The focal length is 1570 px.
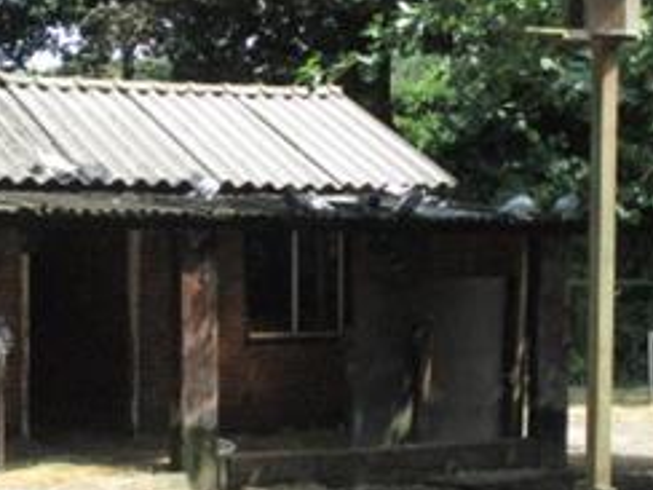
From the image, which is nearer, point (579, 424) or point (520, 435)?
point (520, 435)

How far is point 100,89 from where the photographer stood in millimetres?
15475

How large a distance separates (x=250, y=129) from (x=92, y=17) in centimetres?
765

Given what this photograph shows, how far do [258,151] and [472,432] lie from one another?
335cm

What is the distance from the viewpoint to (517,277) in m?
15.5

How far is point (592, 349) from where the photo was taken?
23.4 ft

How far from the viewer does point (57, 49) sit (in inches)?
947

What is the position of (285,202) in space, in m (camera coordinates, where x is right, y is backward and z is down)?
(-0.36, -13.60, -0.37)

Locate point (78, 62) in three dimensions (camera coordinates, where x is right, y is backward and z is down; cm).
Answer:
(-367, -2333, -271)

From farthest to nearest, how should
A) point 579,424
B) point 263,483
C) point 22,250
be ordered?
point 579,424 → point 22,250 → point 263,483

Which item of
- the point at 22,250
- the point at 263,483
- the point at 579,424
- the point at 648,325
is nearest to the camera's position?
the point at 263,483

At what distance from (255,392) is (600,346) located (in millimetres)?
9628

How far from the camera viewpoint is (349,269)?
1701 cm

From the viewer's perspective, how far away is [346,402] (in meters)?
16.8

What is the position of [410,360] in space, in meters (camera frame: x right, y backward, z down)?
(0.78, -14.76, 1.07)

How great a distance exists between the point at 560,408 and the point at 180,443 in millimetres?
3633

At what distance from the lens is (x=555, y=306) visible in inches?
568

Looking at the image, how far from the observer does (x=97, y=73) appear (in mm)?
23179

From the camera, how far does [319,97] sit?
16.9 metres

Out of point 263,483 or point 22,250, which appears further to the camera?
point 22,250

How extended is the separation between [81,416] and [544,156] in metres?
9.02

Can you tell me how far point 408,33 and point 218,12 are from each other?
12.9 m
